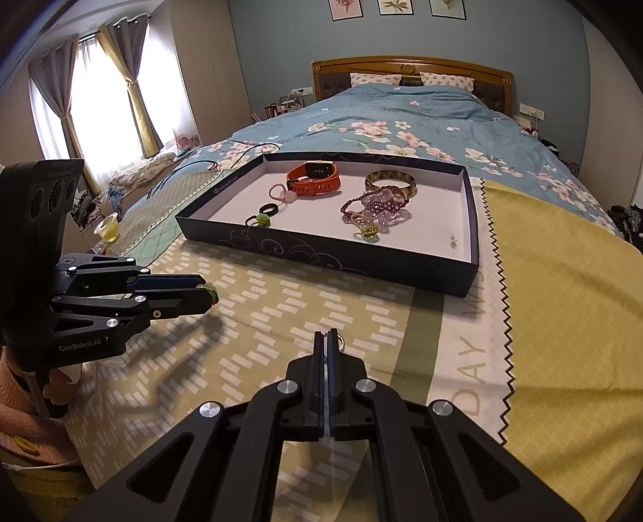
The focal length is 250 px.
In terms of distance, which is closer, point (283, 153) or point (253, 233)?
point (253, 233)

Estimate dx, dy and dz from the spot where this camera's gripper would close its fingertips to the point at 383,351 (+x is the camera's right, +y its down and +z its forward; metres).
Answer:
(0.035, 0.007, 0.011)

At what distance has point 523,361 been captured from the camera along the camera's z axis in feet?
0.37

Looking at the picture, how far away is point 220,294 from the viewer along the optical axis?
0.19 metres

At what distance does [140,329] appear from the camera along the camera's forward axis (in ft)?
0.37

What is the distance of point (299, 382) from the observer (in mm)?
81

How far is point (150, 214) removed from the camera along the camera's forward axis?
354 millimetres

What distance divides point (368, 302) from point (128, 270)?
0.18 meters

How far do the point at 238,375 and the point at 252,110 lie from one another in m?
3.20

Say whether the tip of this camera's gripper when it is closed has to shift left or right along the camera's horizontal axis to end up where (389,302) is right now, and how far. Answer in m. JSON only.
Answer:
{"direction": "right", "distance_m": 0.044}

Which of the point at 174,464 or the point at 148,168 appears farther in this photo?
the point at 148,168

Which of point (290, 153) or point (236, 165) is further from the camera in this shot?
point (236, 165)

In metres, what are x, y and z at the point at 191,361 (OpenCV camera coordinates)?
(-0.092, 0.059, 0.149)

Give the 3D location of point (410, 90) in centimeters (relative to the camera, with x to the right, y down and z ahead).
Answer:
(66.3, -142.6, 138.1)

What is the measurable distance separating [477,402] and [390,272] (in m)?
0.10

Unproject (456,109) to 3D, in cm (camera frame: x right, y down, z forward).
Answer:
(86.1, -109.4, 114.2)

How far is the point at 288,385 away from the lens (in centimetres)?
7.5

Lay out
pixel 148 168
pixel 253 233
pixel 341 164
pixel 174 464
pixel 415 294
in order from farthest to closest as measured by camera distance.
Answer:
1. pixel 148 168
2. pixel 341 164
3. pixel 253 233
4. pixel 415 294
5. pixel 174 464

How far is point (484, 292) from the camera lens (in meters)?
0.16

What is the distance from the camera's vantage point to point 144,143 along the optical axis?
170.4cm

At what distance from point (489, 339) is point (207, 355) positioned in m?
0.19

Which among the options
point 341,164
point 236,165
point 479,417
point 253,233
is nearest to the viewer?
point 479,417

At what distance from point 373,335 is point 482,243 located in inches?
5.55

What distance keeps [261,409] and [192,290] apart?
0.356ft

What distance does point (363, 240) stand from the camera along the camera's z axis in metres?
0.21

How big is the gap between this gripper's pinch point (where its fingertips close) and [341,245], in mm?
73

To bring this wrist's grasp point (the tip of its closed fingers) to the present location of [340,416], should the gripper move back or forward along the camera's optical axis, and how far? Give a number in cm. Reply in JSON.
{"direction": "back", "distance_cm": 6.3}
